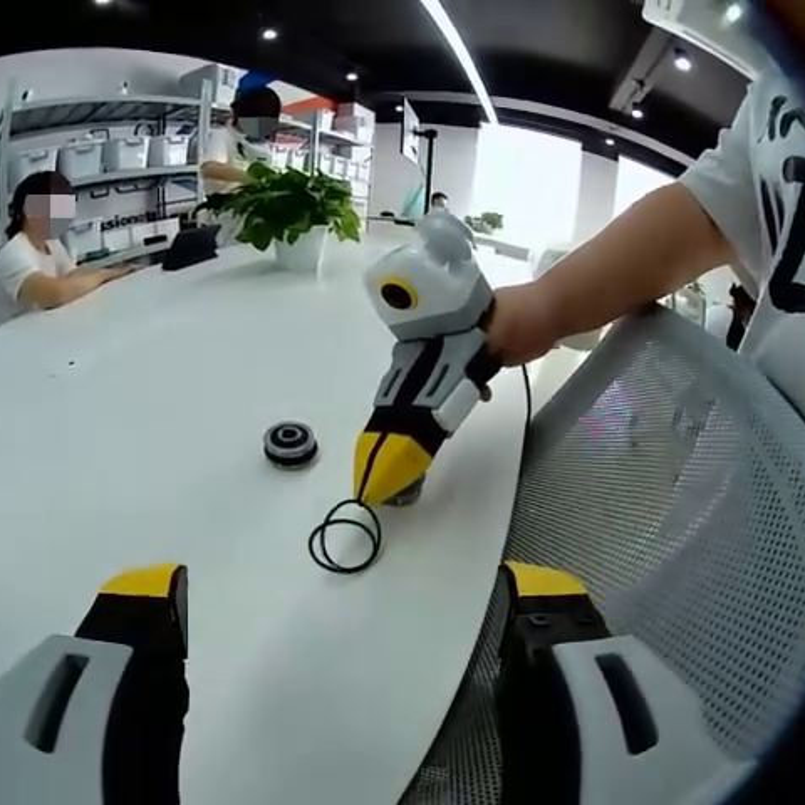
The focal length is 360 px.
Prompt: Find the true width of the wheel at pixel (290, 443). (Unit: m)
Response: approximately 0.043 m

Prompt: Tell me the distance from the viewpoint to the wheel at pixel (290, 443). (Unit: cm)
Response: approximately 27.5 cm

